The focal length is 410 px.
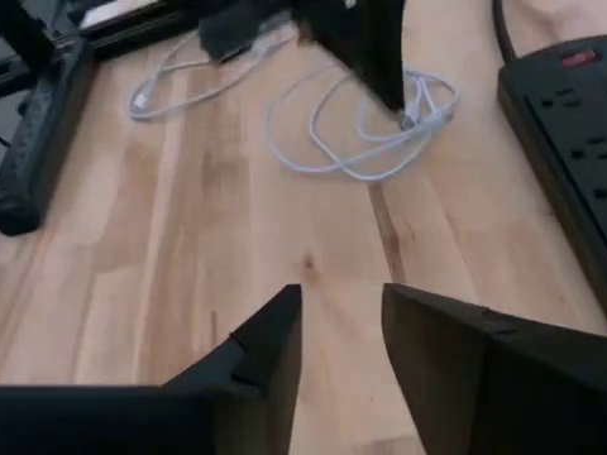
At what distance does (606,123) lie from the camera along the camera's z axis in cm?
24.3

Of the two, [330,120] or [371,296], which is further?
[330,120]

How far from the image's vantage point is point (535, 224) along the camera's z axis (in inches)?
9.81

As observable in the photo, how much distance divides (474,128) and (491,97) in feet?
0.115

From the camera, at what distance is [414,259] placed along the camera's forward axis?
0.846 feet

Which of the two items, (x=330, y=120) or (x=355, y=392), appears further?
(x=330, y=120)

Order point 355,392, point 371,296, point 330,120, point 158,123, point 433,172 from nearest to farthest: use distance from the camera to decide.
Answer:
point 355,392 < point 371,296 < point 433,172 < point 330,120 < point 158,123

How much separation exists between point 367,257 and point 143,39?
0.446 metres

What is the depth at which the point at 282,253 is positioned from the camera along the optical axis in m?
0.287

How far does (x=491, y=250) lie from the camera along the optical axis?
0.247m

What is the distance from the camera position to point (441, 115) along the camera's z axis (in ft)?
1.051

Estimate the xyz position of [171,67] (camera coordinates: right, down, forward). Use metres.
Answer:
(-0.156, -0.188, 0.480)

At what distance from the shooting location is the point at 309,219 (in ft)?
0.981

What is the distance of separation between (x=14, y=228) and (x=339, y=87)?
1.074ft

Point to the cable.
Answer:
[350, 144]

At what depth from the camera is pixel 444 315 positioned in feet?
0.240

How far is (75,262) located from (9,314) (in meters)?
0.063

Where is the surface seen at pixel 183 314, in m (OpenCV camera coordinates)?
(-0.082, 0.060, 0.281)
